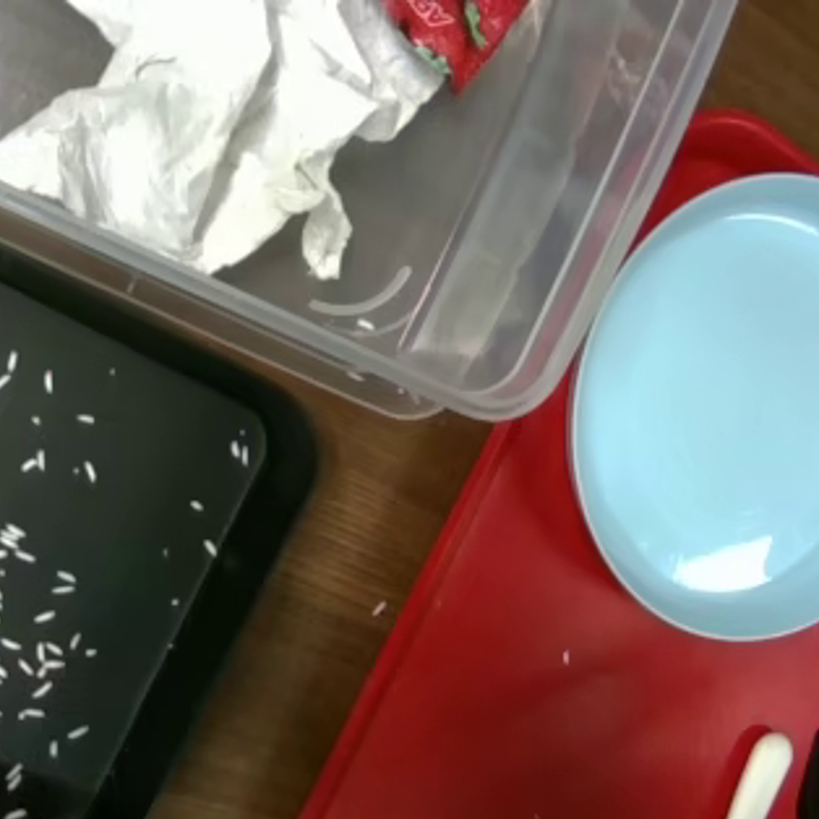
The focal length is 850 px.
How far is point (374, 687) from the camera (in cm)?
32.1
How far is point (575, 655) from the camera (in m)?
0.346
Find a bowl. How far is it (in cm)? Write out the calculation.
Pixel: (765, 382)
Endpoints: (762, 176), (762, 637)
Size in pixels = 637 − 176 = 461 px
Actual size ≈ 18.6 cm
Depth = focal length × actual size / size in pixels = 850 × 18.6 / 461 = 34.3 cm
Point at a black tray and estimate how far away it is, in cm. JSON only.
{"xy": [202, 442], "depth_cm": 28.9}
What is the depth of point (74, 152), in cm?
22.6
